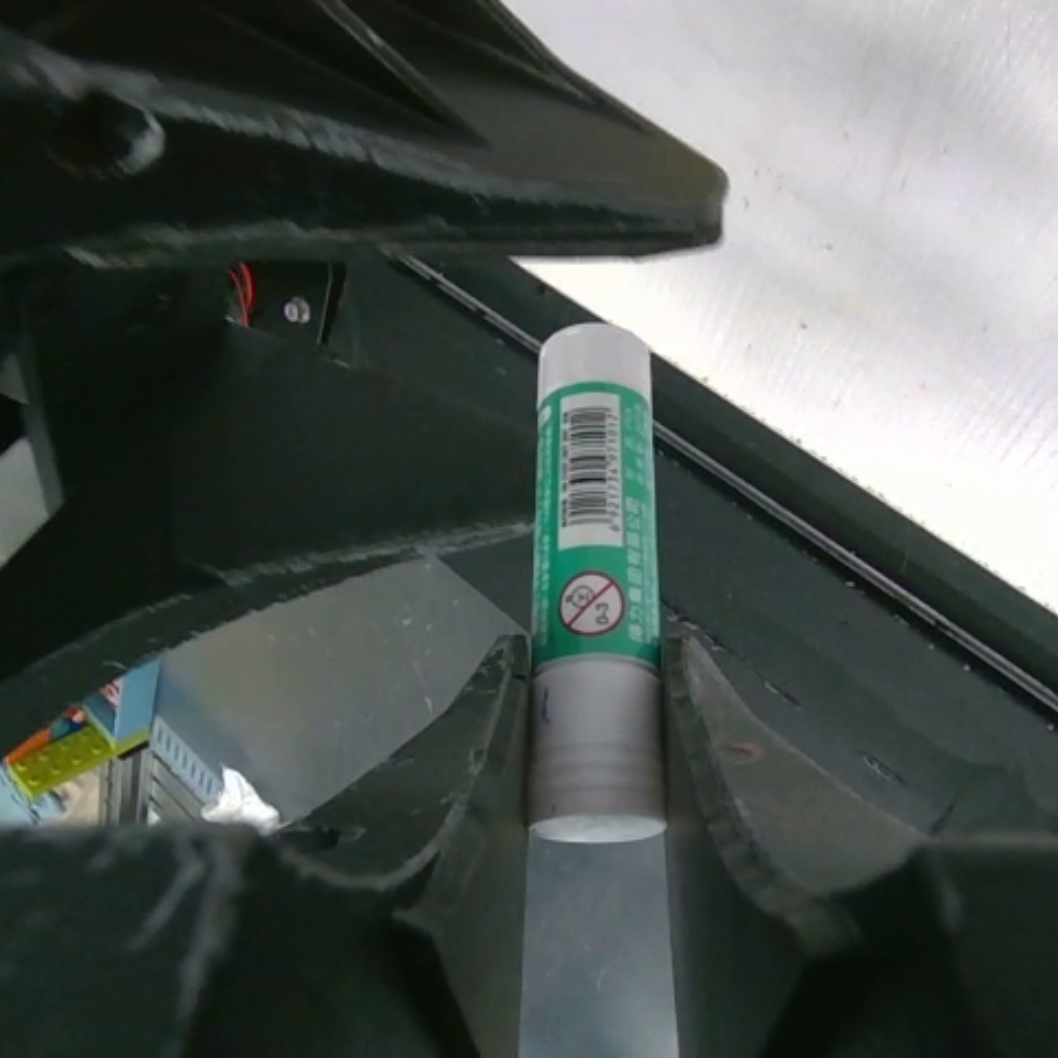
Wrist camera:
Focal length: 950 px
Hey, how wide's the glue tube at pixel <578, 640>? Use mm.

About 18 mm across.

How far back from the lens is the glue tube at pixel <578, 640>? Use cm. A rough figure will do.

Estimated at 13 cm.

